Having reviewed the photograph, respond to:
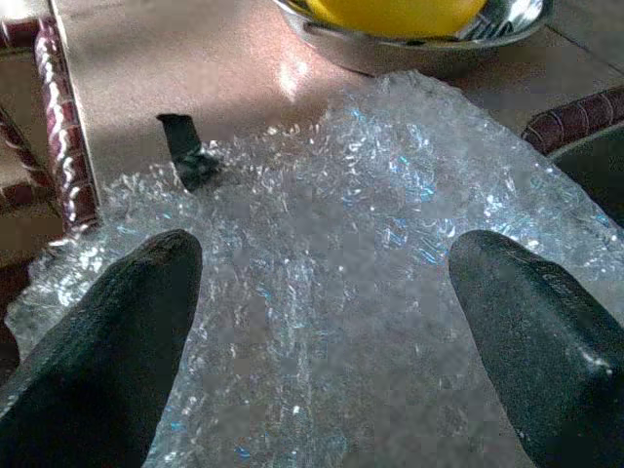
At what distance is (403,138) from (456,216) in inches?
1.43

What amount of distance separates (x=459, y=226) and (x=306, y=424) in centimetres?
7.1

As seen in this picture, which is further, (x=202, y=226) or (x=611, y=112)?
(x=611, y=112)

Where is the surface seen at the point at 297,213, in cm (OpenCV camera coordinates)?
(-0.4, -0.6, 13.2)

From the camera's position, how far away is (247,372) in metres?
0.103

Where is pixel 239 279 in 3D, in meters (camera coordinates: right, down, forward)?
(-0.021, 0.015, 0.119)

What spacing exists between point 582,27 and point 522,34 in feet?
0.322

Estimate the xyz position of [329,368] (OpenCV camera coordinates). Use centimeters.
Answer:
(0.5, 3.6, 10.1)

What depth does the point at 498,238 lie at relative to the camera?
0.290 ft

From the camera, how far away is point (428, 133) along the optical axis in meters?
0.138

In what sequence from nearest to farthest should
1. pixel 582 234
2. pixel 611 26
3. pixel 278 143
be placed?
pixel 582 234
pixel 278 143
pixel 611 26

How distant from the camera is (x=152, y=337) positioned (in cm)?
7.1

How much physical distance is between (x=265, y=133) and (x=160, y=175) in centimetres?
5.2

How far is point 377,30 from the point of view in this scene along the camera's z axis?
19.1 cm

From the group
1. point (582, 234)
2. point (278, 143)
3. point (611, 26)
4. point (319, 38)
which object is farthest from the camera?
point (611, 26)

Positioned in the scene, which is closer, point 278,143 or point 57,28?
point 278,143

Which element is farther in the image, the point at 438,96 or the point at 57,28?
the point at 57,28

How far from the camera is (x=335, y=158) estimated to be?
0.144 m

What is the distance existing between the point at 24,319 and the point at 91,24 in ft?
0.666

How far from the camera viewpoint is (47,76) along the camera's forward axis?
0.684 feet

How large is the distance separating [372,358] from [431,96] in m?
0.100

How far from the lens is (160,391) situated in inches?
3.00

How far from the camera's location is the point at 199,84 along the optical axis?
20.8 centimetres
